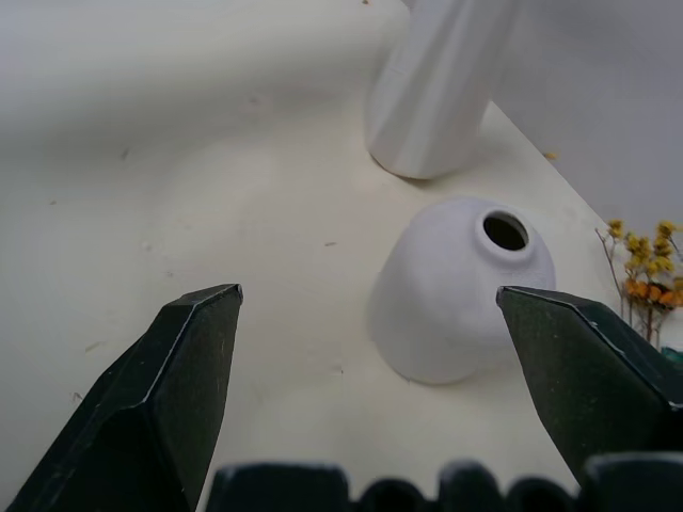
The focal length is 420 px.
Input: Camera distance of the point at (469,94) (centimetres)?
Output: 26 cm
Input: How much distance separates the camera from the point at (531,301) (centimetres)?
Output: 9 cm
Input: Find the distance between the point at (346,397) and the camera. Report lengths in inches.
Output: 9 in
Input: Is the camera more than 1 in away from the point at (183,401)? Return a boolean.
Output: True
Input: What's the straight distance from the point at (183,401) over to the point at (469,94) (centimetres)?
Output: 25 cm
